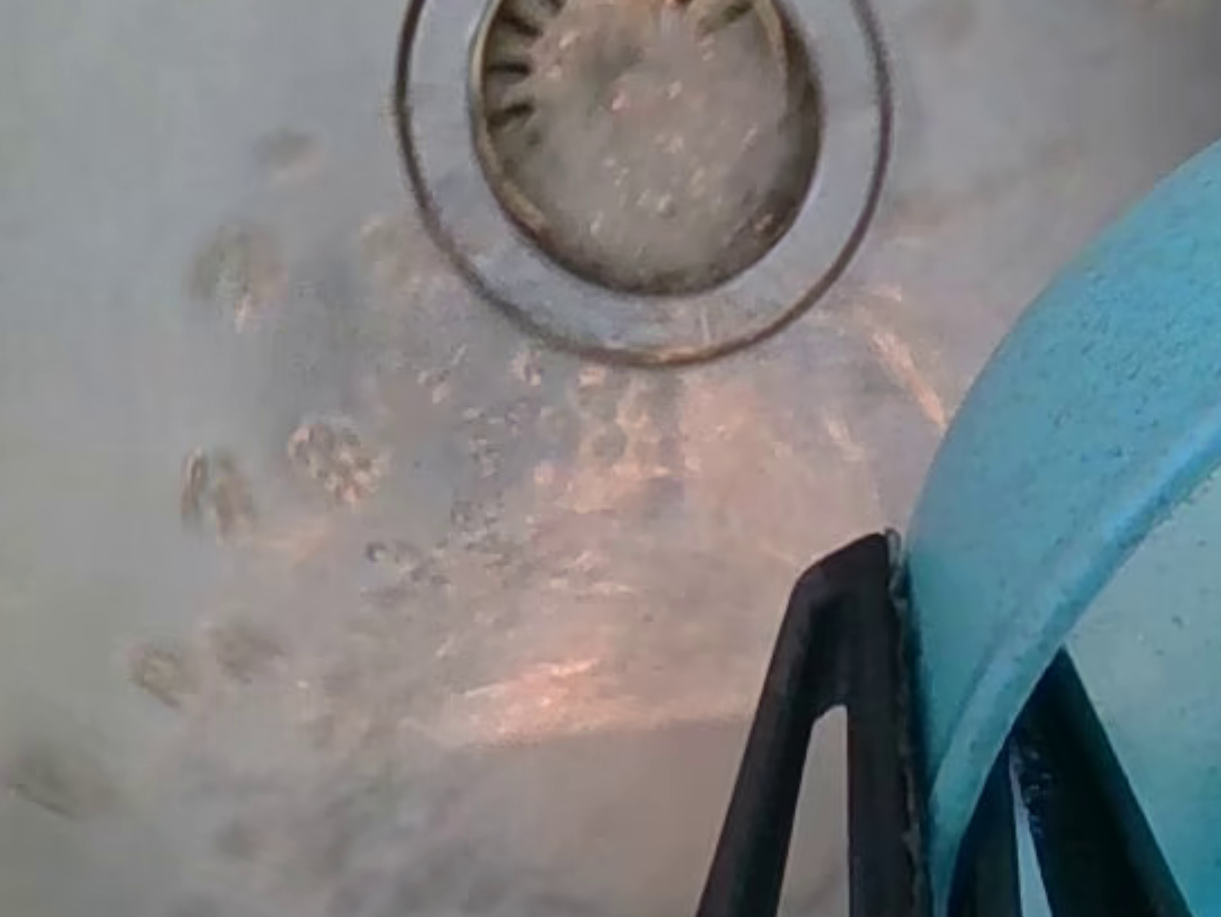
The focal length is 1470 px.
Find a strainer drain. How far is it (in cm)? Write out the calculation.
Position in the image: (640, 73)
Edge pixels: (399, 104), (886, 104)
Apparent size = 886 - 399 = 487 px
Actual size ~ 11.7 cm
Depth = focal length * actual size / apparent size = 1470 * 11.7 / 487 = 35.3 cm
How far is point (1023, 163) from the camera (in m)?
0.375
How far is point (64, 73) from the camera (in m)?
0.308
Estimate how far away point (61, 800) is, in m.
0.343
